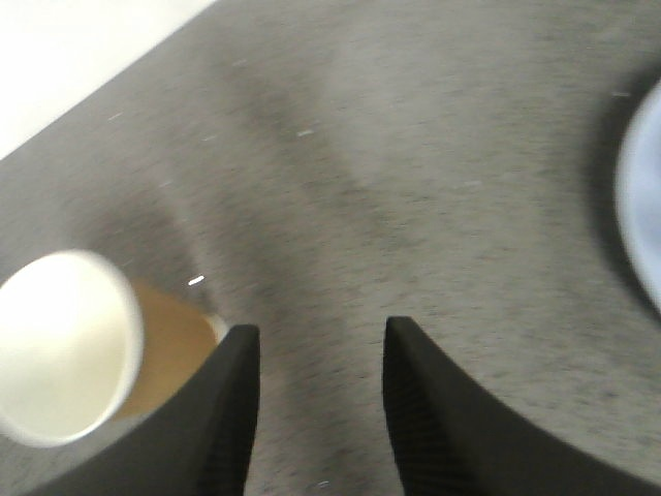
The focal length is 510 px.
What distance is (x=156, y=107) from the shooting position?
431 mm

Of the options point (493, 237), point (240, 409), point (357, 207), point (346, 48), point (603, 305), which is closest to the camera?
point (240, 409)

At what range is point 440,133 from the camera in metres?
0.35

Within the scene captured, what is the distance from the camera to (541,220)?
319 mm

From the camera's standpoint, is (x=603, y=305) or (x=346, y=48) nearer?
(x=603, y=305)

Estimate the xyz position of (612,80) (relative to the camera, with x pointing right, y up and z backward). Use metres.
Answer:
(0.192, 0.096, -0.330)

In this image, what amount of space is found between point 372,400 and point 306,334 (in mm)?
60

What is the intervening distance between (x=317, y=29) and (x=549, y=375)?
299mm

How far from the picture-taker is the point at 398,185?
0.35 meters

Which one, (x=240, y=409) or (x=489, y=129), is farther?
(x=489, y=129)

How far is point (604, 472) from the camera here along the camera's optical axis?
0.06m

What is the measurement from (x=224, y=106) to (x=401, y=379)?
34.8 centimetres

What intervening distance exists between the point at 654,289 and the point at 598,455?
0.09m

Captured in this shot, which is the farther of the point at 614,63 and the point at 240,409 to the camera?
the point at 614,63

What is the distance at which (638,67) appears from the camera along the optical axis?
0.33 metres

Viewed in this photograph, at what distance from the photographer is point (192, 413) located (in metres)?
0.08

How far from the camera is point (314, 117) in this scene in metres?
0.39

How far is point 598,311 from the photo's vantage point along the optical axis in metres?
0.30

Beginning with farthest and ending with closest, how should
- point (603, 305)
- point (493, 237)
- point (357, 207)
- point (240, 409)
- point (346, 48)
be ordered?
point (346, 48)
point (357, 207)
point (493, 237)
point (603, 305)
point (240, 409)

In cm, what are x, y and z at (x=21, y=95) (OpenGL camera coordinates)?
(-24.3, 11.0, -42.4)

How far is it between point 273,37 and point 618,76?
0.25 m

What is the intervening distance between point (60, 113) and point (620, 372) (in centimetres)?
47.2

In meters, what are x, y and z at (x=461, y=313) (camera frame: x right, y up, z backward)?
(0.091, -0.053, -0.318)
